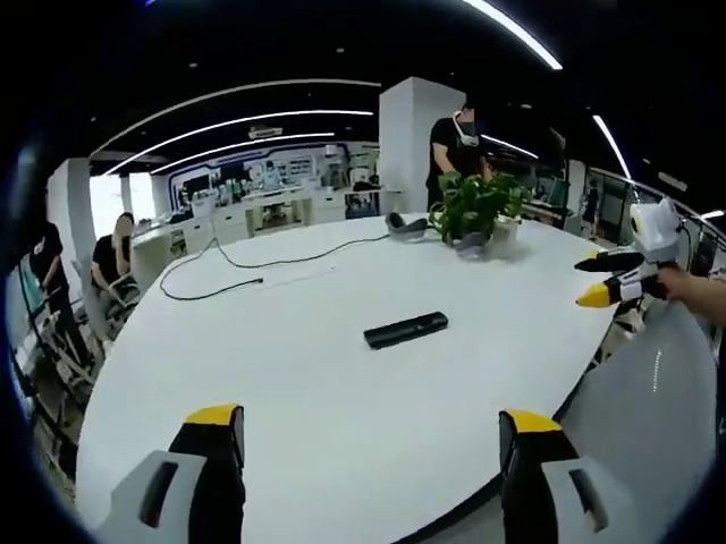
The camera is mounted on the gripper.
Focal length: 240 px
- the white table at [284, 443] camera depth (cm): 22.3
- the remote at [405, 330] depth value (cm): 39.1
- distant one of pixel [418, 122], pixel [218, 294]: pixel [418, 122]
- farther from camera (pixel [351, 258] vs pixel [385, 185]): pixel [385, 185]
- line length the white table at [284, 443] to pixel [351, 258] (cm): 55.8
